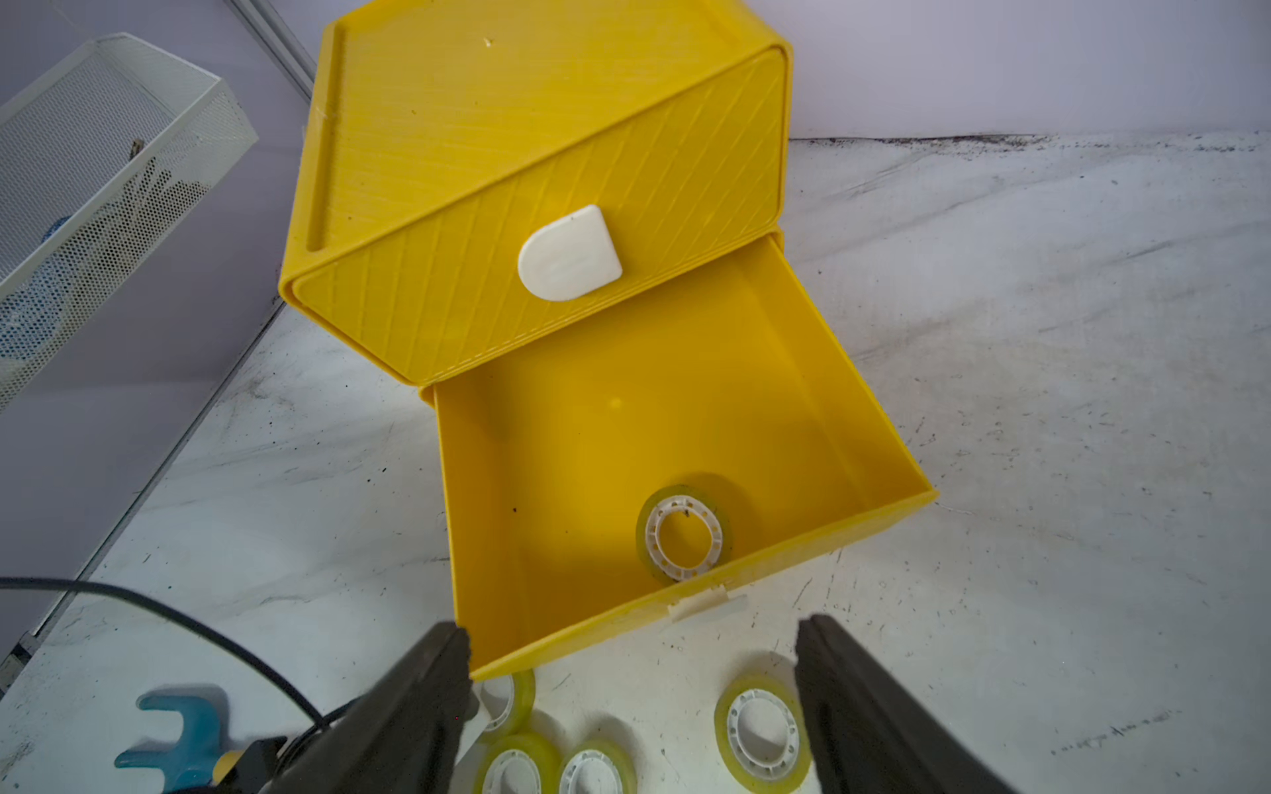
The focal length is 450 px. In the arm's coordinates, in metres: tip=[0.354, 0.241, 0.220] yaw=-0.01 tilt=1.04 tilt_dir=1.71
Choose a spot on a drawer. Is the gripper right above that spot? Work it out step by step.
Drawer: pixel (570, 477)
Spot straight below the gripper: (718, 671)
Error right in the image ≈ -0.066 m
Error up in the image ≈ 0.085 m
Image right, in the arm's axes = (cos(yaw), sin(yaw)) = (cos(-0.01), sin(-0.01)) = (1.000, -0.010)
Image up, in the arm's axes = (-sin(yaw), cos(yaw)) = (0.010, 1.000)
Move = error right * image right + error up * image up = -0.066 * (1.000, -0.010) + 0.085 * (0.010, 1.000) = (-0.065, 0.086) m
New position = tip + move = (0.354, 0.241) + (-0.065, 0.086) = (0.289, 0.327) m
Length of the move = sqrt((-0.065)^2 + 0.086^2) = 0.108 m
Lined up (within 0.02 m)? 0.108 >= 0.02, so no
